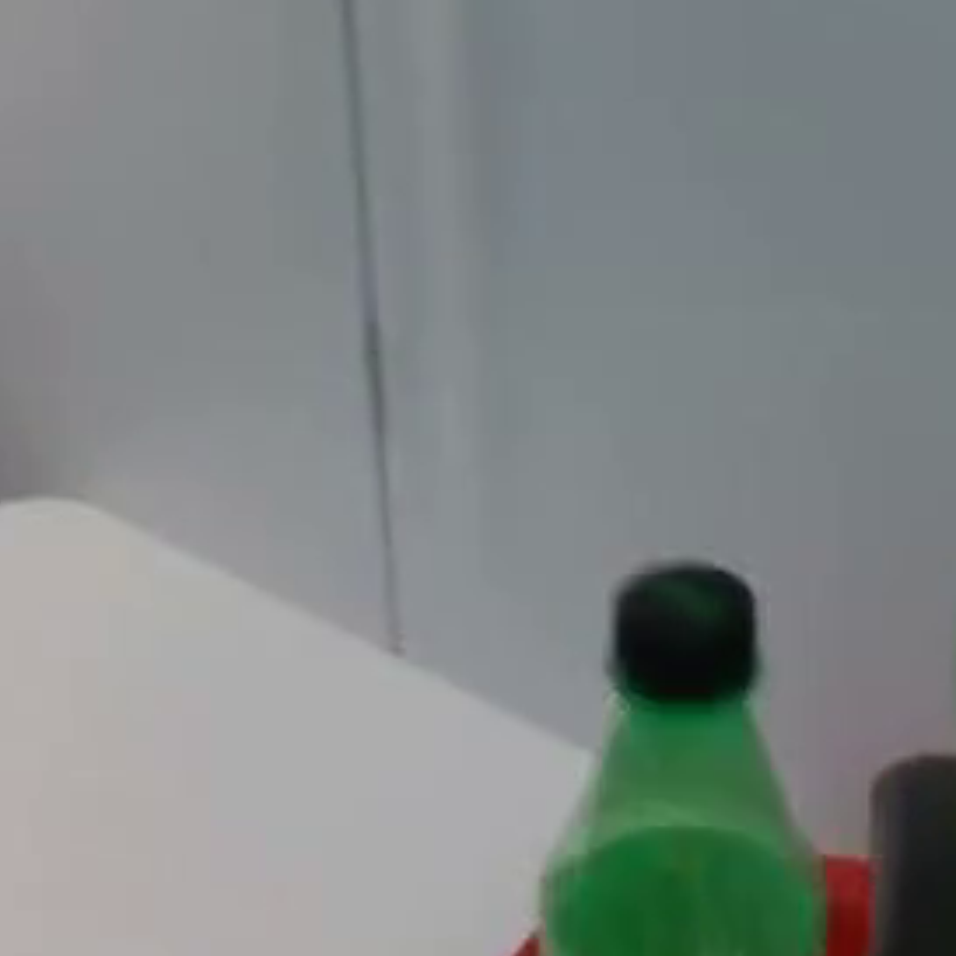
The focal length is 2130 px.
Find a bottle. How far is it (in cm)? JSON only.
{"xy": [684, 880], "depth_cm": 44.4}
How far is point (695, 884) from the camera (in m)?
0.444
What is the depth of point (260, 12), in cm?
71.6
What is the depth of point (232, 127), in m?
0.749
